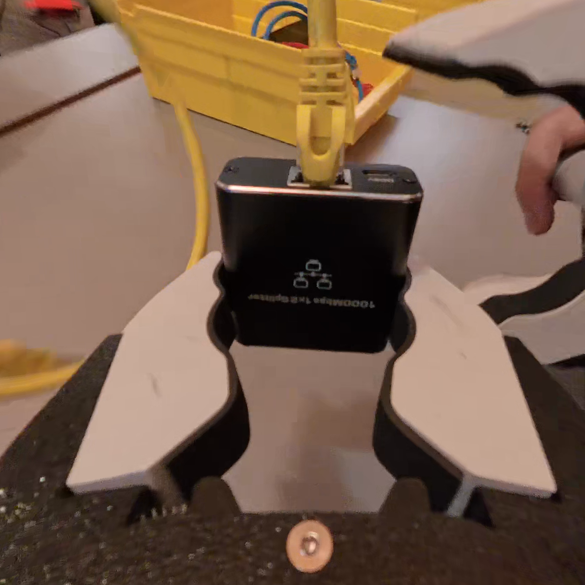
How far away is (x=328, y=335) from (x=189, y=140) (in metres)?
0.342

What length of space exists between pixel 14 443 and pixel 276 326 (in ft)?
0.223

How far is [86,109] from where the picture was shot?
461 millimetres

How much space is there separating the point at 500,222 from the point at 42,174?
0.449 m

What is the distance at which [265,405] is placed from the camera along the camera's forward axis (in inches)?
9.21

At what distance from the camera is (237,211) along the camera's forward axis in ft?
0.318

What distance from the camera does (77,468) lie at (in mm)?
64

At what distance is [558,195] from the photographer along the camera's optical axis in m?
0.165

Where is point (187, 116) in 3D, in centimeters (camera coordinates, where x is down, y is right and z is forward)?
(-19.6, -11.6, 42.3)

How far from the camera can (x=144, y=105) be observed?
0.477 meters

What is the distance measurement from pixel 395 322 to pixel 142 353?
0.064 metres

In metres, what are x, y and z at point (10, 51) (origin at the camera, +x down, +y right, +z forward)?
(-1.443, -1.681, 2.327)

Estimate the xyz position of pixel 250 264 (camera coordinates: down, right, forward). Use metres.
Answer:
(-0.008, -0.012, 0.106)

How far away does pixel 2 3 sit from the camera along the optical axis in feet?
9.295

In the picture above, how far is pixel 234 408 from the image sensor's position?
74 mm

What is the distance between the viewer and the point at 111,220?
0.339 meters
